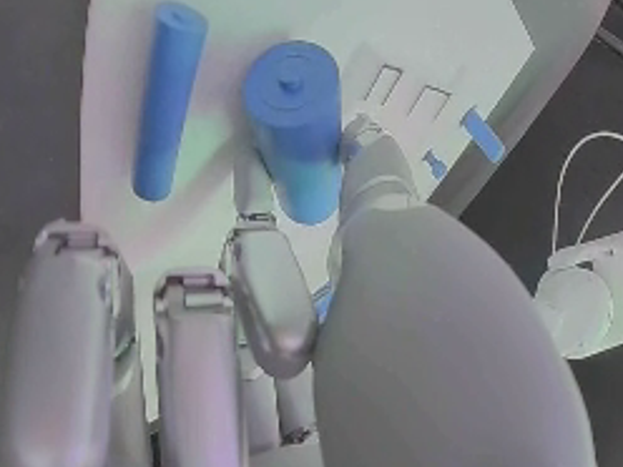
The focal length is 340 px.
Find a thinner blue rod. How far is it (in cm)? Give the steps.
Location: (167, 96)
Opposite edges: (149, 199), (184, 6)
Size in pixels = sqrt((184 - 149)^2 + (199 - 6)^2) = 196 px
Real size ≈ 4.9 cm
Depth = focal length * real size / size in pixels = 340 * 4.9 / 196 = 8.5 cm
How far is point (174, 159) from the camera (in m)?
0.098
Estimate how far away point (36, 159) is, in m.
0.079
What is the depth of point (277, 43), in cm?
11.3
